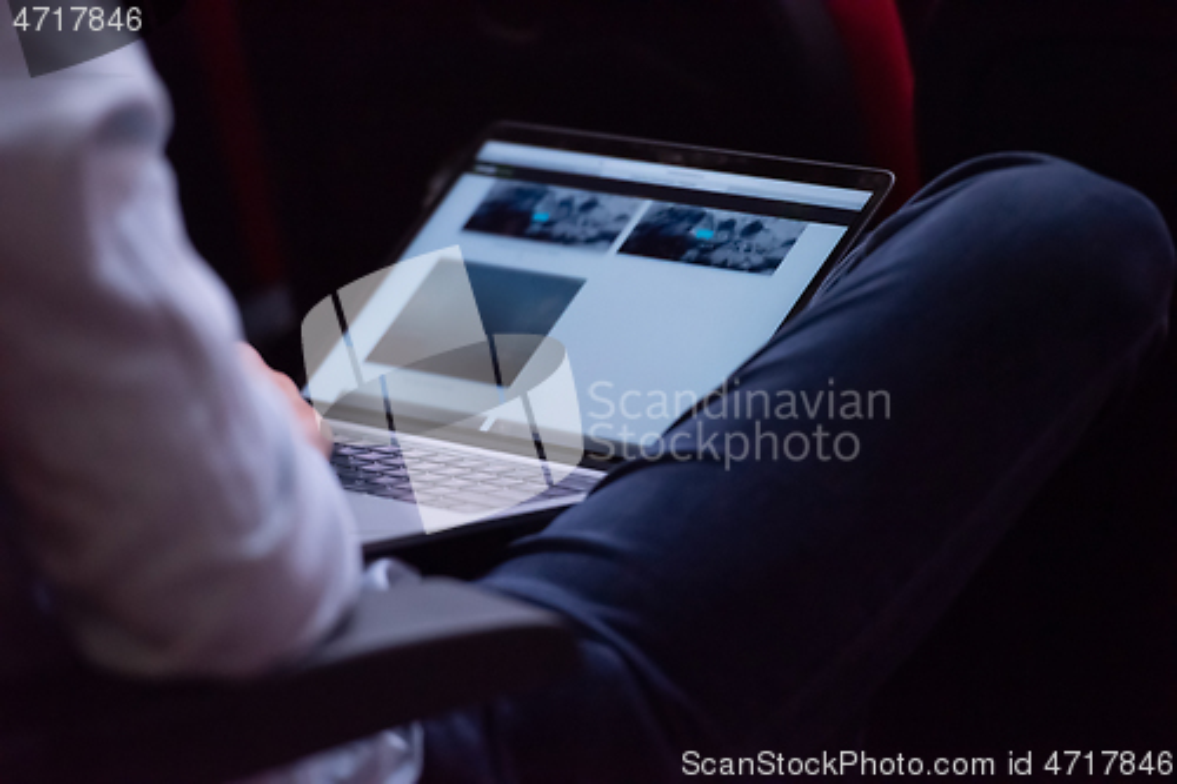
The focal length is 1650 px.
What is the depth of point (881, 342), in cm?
75.2
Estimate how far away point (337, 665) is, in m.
0.62
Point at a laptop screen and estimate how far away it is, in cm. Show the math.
Position in the image: (615, 276)
Edge pixels: (351, 328), (860, 224)
Size in the image = sqrt((860 - 351)^2 + (328 - 224)^2) = 520 px
Actual size ≈ 31.1 cm
Distance = focal length * actual size / size in the image = 1650 * 31.1 / 520 = 98.7 cm
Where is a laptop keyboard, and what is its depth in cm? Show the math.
Position in the image: (446, 476)
Edge pixels: (333, 464), (587, 490)
Size in the image = sqrt((587 - 333)^2 + (490 - 464)^2) = 255 px
Actual size ≈ 14.6 cm
Distance = focal length * actual size / size in the image = 1650 * 14.6 / 255 = 94.5 cm
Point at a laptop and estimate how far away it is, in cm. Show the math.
Position in the image: (563, 321)
Edge pixels: (333, 457), (879, 170)
Size in the image = sqrt((879 - 333)^2 + (457 - 170)^2) = 617 px
Actual size ≈ 36.9 cm
Distance = focal length * actual size / size in the image = 1650 * 36.9 / 617 = 98.7 cm
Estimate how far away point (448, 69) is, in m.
1.26
